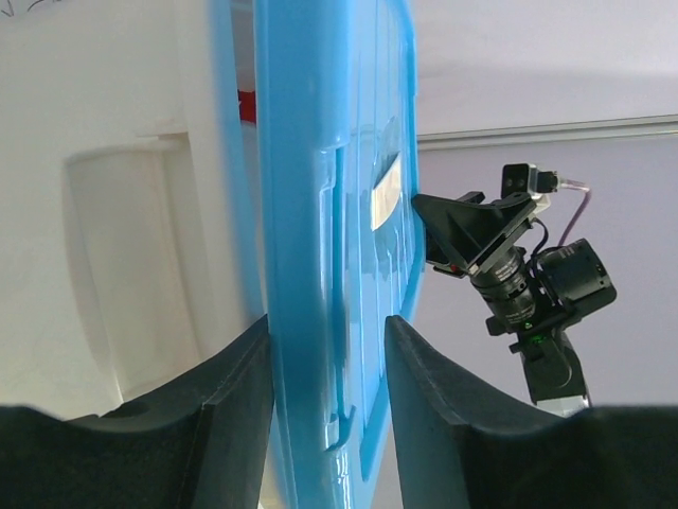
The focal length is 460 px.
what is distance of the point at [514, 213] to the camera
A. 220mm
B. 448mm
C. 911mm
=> B
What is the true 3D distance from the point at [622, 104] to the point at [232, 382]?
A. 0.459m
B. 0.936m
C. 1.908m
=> B
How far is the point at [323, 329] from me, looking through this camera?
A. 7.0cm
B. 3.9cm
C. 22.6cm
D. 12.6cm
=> D
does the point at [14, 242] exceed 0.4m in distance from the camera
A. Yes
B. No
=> B
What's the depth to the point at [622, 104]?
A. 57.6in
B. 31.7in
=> B
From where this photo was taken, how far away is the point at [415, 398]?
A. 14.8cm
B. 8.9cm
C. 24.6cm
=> B
